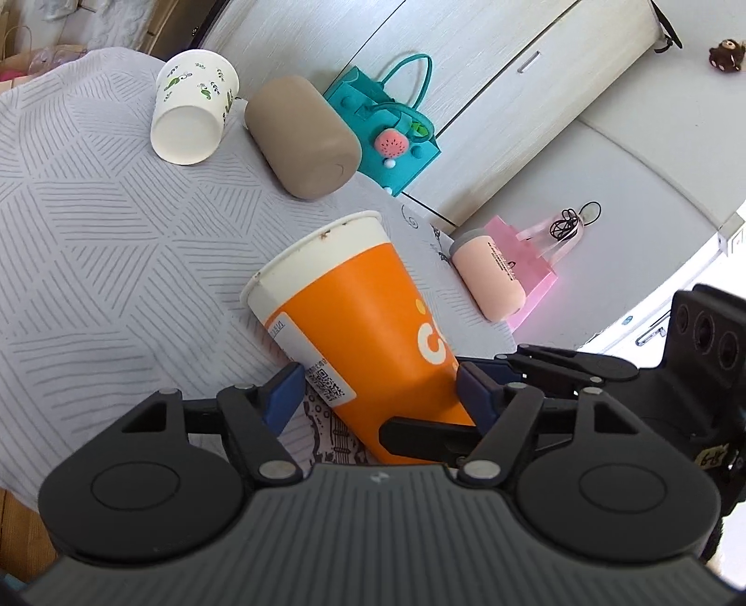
What translation vector, in centimeters, points from the camera to the pink bottle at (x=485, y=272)? Axes: x right, y down, z forward. Answer: 13.2, -1.8, 40.9
Identify the orange cup and give its position relative to the camera as x, y, z in centimeters, using the axes x right, y down, z forward. Answer: -1.6, 0.5, 14.2
